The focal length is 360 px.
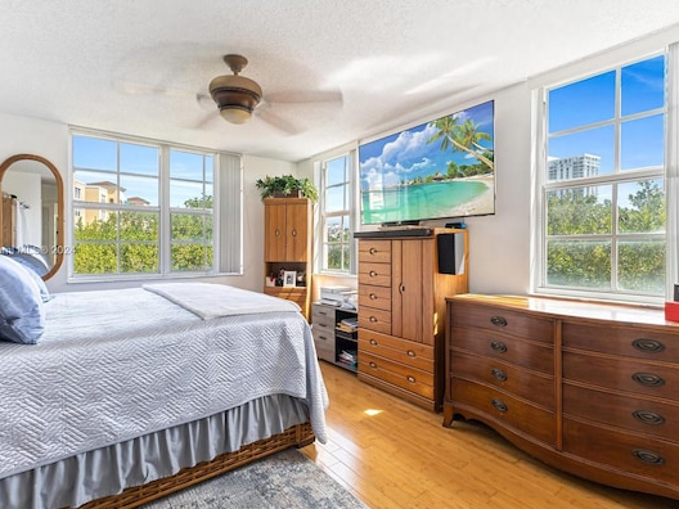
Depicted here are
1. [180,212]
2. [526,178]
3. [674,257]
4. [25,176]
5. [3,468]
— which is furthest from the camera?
[180,212]

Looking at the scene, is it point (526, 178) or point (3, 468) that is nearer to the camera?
point (3, 468)

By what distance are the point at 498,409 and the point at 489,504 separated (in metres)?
0.63

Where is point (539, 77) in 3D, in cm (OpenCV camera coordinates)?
(146, -130, 270)

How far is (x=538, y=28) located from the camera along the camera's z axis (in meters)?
2.12

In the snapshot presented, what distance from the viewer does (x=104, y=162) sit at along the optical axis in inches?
155

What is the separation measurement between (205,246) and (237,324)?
2.95 m

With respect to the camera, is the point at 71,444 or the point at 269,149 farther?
the point at 269,149

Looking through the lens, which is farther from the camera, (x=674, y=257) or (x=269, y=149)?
(x=269, y=149)

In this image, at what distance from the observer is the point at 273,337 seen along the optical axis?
2062 mm

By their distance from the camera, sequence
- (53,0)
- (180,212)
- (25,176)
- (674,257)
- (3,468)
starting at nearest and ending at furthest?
(3,468), (53,0), (674,257), (25,176), (180,212)

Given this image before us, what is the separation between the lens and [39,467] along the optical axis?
4.46ft

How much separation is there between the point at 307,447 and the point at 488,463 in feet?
3.48

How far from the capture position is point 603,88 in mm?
2507

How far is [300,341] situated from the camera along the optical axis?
7.03ft

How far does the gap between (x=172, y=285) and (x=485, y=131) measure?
2932 millimetres

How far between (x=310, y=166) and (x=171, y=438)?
3.92 metres

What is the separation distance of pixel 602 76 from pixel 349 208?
261cm

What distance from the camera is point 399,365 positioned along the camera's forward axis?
9.98ft

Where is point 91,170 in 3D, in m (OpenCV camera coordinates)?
(-2.77, -0.94, 3.86)

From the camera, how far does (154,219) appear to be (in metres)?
4.24

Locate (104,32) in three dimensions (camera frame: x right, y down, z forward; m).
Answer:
(-1.40, -1.32, 2.05)

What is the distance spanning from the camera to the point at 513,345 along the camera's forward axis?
2222 mm
